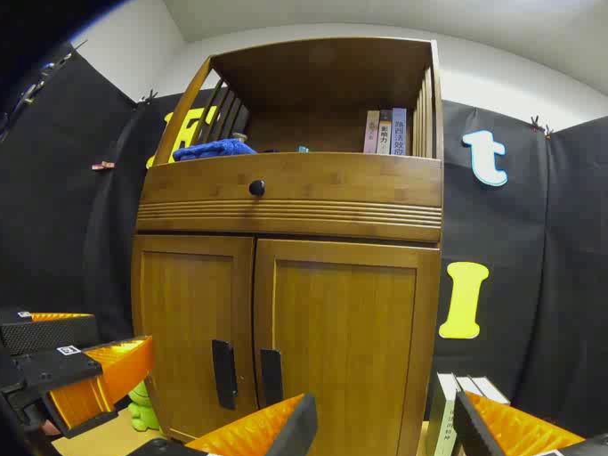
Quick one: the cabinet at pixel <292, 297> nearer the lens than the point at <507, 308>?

yes

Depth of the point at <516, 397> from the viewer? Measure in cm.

72.9 cm

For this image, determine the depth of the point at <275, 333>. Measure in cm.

40.6 cm

